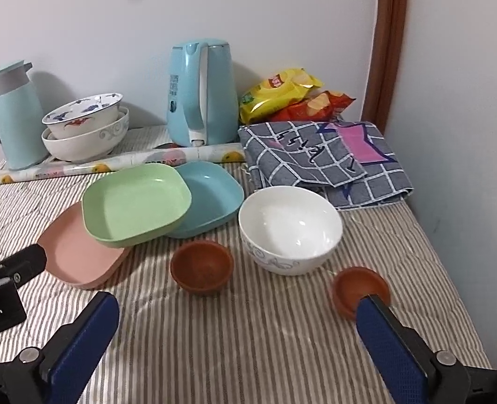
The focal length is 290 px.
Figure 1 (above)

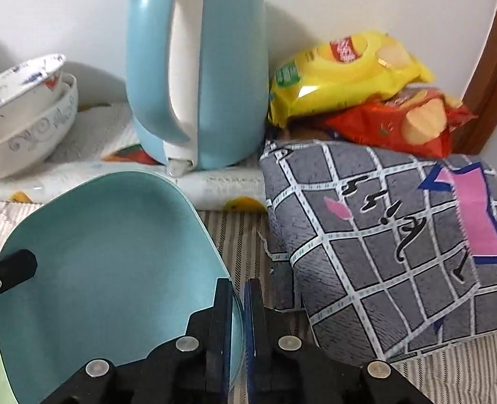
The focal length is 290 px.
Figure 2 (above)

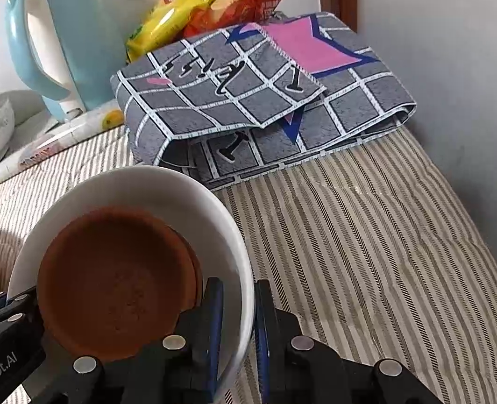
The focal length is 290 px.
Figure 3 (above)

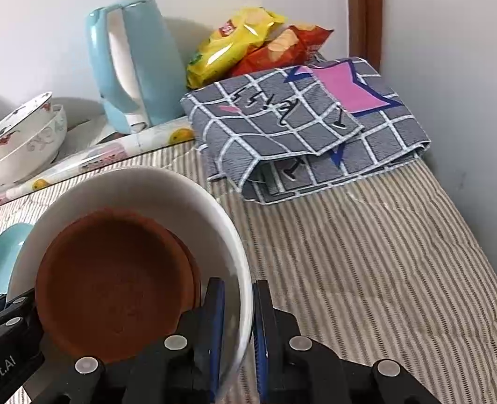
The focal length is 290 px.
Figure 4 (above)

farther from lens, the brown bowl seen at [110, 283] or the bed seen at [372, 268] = The bed.
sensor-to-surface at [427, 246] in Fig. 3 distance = 7.1 inches.
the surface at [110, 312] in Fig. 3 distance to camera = 4.4 inches.
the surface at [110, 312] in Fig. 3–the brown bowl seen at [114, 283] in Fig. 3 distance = 0.6 inches.
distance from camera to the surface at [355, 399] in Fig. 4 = 2.4 inches.
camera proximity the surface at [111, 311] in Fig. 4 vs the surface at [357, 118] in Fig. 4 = The surface at [111, 311] in Fig. 4.
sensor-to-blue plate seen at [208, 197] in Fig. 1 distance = 17.1 inches.
